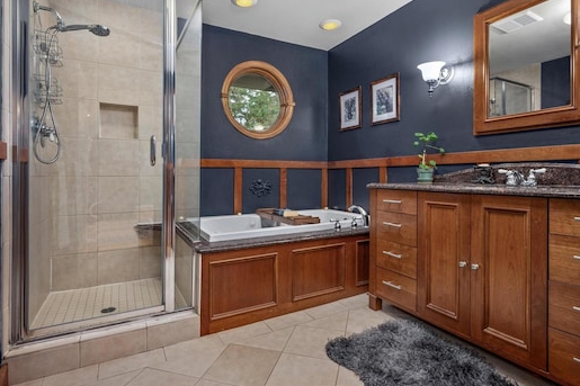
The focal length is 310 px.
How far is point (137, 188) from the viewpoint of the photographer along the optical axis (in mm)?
2484

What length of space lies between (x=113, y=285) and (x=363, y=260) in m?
1.99

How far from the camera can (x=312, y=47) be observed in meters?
3.76

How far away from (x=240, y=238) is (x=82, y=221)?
1235mm

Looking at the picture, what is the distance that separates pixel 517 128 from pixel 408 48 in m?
1.26

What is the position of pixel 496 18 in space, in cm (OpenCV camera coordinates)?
(140, -118, 212)

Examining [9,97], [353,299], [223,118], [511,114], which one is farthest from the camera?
[223,118]

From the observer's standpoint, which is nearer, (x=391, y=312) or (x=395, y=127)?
(x=391, y=312)

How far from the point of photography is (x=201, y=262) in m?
2.02

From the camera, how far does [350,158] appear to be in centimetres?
353

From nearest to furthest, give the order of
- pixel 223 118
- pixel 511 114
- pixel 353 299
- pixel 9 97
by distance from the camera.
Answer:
1. pixel 9 97
2. pixel 511 114
3. pixel 353 299
4. pixel 223 118

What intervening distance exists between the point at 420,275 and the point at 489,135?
1105mm

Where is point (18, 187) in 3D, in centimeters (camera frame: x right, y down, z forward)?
(-146, -3, 170)

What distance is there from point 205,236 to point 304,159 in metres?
1.88

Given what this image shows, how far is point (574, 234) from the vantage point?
1.29 meters

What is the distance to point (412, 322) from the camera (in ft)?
7.07

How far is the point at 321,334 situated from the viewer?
205cm

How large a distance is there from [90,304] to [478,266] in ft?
7.90

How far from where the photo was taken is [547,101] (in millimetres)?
1863

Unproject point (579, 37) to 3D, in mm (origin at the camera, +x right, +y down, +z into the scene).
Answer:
(1591, -854, 1720)

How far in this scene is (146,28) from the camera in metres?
2.32

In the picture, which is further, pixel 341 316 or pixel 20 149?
pixel 341 316

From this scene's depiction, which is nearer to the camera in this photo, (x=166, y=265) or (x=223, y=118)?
(x=166, y=265)
